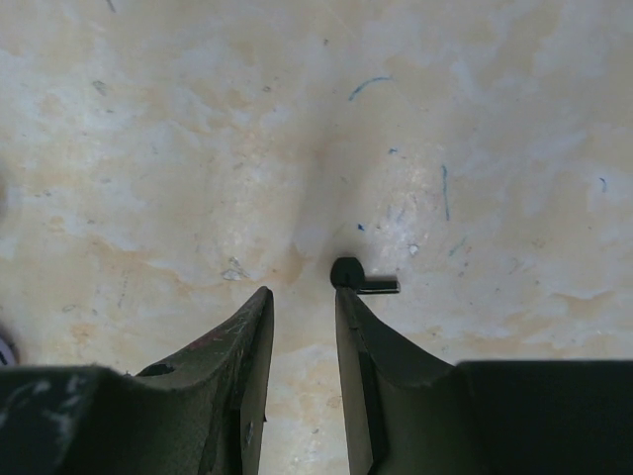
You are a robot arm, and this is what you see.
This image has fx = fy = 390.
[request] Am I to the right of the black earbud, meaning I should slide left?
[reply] no
